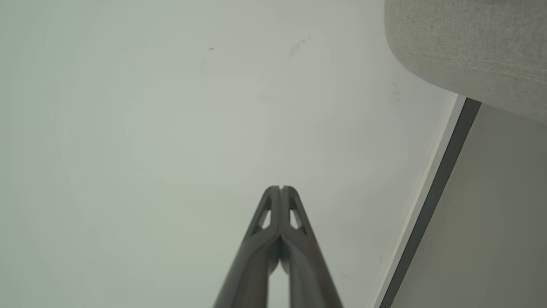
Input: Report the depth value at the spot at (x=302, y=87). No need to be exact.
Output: 22 in.
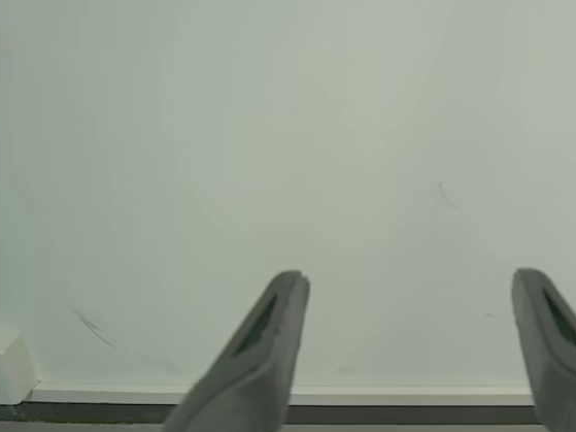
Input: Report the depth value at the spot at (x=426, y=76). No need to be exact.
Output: 21 in.
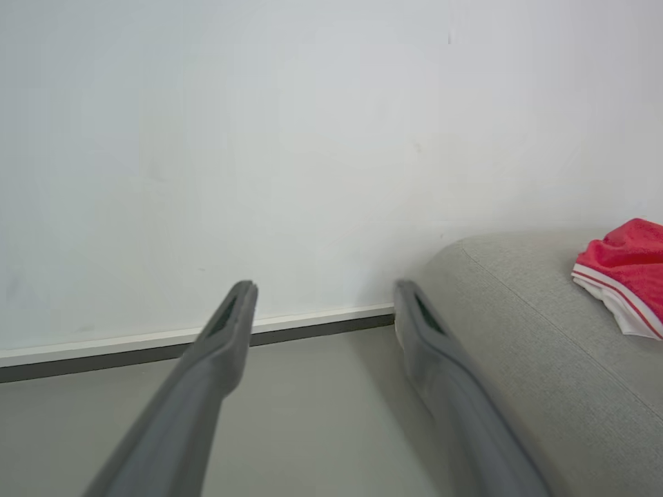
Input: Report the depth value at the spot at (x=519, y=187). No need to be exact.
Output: 30 in.
